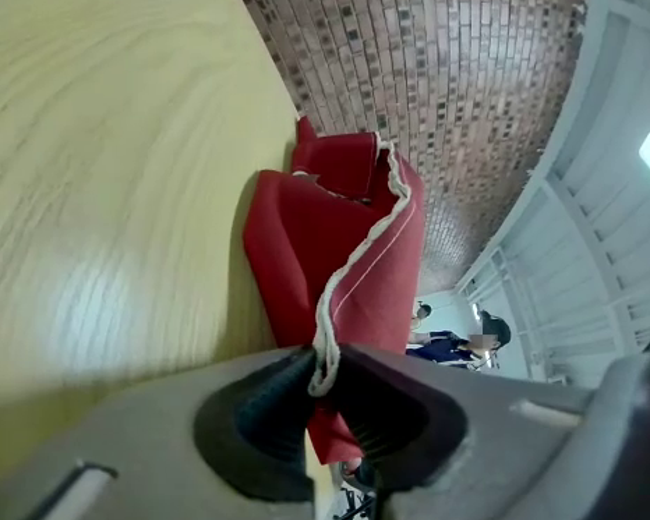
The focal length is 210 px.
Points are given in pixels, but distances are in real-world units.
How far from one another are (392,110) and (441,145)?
0.457 meters

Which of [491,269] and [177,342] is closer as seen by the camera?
[177,342]

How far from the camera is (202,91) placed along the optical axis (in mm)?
108

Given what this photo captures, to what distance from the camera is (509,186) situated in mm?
1521

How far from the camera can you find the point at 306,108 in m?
0.928

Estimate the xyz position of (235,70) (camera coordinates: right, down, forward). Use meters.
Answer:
(-0.091, -0.187, 0.154)

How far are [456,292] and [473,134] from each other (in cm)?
409.8

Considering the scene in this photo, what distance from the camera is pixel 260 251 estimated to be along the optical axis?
135 mm

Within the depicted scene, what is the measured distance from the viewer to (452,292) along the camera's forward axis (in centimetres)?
434.7

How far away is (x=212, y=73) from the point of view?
119mm

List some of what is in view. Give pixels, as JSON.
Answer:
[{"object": "tablecloth", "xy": [328, 227]}]

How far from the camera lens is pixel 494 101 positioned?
0.848 meters

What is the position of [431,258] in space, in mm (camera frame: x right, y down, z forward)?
(1509, -7, 2799)

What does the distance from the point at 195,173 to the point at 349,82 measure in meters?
1.099

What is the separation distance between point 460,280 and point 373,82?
4.319 m

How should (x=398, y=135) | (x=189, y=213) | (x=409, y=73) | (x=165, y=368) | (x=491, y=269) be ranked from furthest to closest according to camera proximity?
(x=491, y=269) → (x=398, y=135) → (x=409, y=73) → (x=189, y=213) → (x=165, y=368)

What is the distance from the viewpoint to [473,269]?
130.18 inches

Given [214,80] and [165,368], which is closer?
[165,368]
